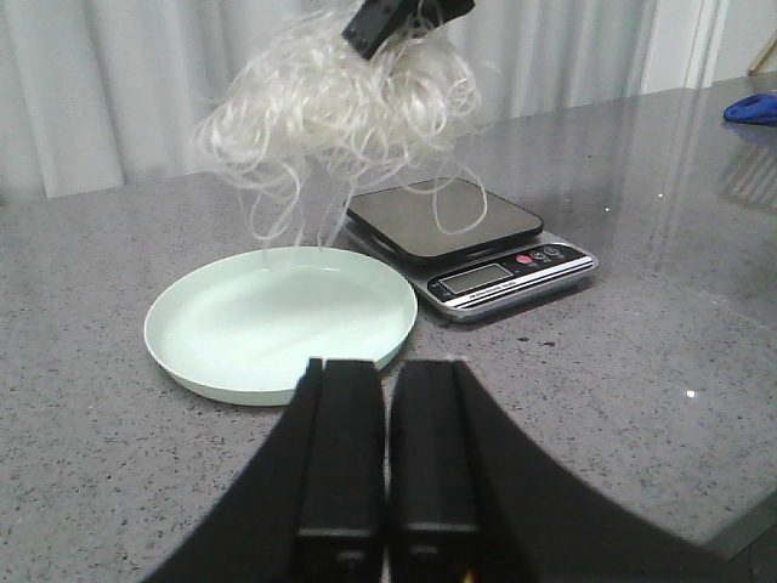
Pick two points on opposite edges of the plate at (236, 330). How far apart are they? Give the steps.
Real size ≈ 17.7 cm
Opposite edges: (162, 366), (400, 275)
Size in pixels = √((400 - 162)² + (366 - 275)²) = 255 px
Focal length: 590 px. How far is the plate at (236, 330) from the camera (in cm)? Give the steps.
Depth = focal length × real size / size in pixels = 590 × 17.7 / 255 = 41.0 cm
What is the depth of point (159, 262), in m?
0.53
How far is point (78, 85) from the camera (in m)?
0.64
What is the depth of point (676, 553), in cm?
6.2
